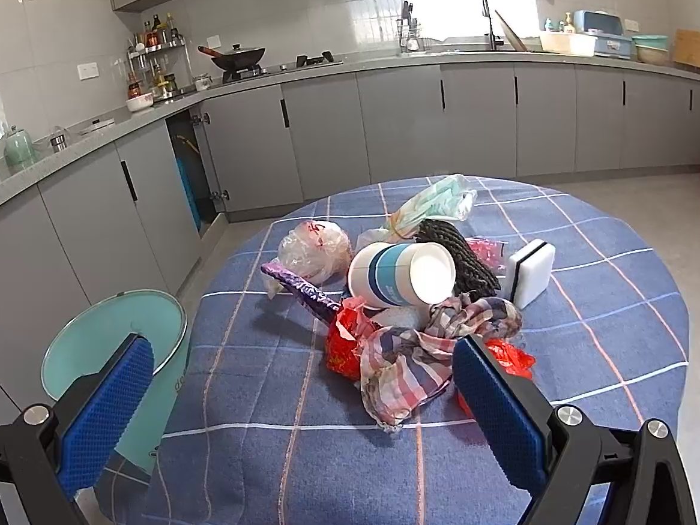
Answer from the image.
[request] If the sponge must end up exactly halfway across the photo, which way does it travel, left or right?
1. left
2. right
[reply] 1
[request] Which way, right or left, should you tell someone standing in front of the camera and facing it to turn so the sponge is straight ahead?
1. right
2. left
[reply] 2
